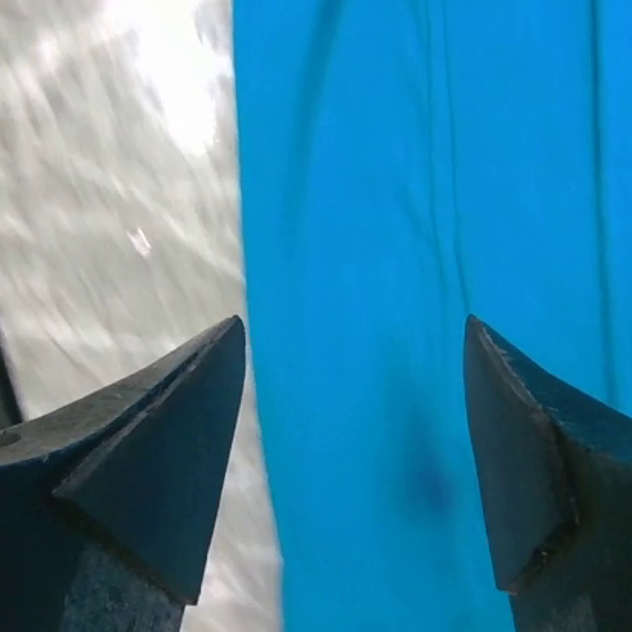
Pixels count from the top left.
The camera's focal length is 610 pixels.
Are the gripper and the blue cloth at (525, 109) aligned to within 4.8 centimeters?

No

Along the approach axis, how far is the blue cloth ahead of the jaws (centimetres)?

Something like 13 centimeters.

